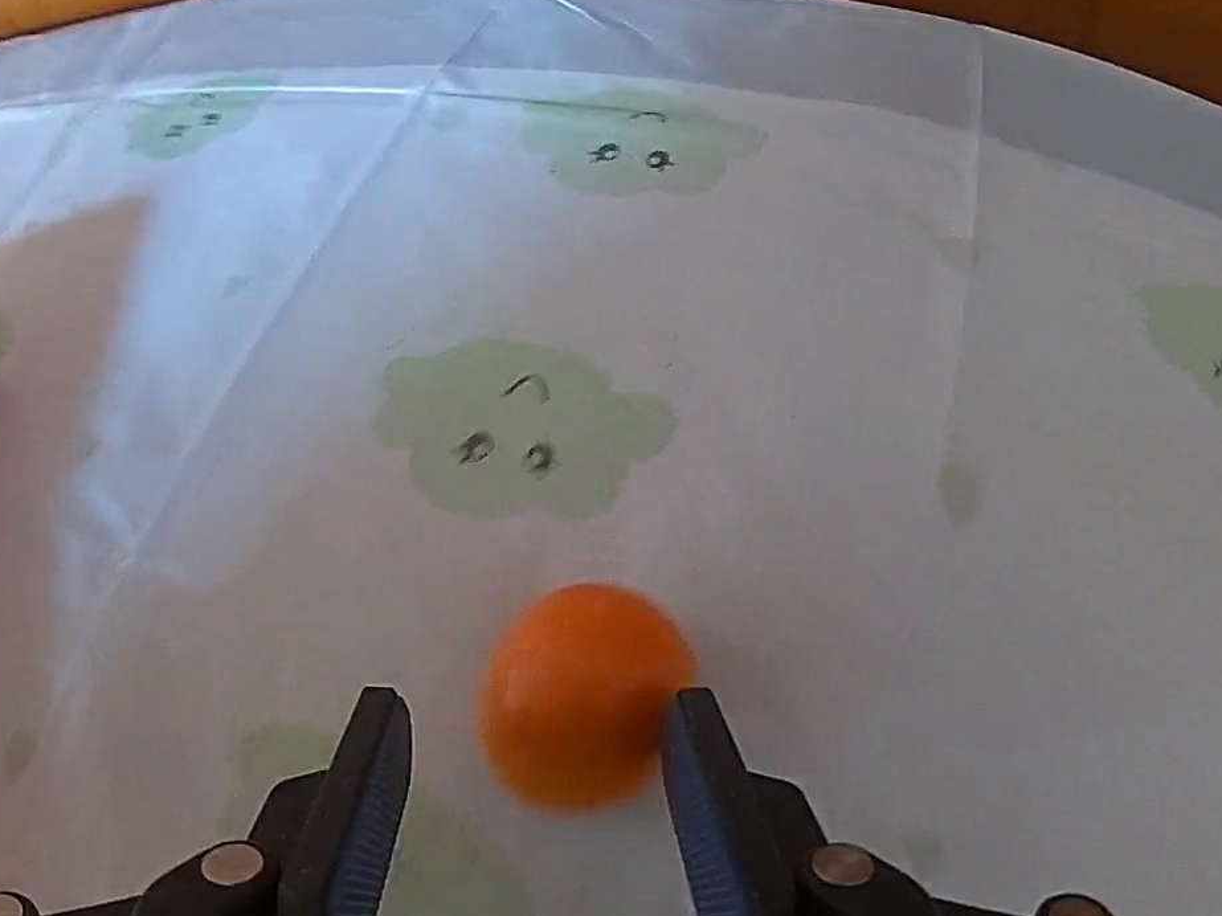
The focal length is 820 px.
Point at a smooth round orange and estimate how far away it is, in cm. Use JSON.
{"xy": [585, 677], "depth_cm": 12.5}
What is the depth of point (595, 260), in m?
0.20
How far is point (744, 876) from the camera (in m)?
0.08
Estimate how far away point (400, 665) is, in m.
0.16
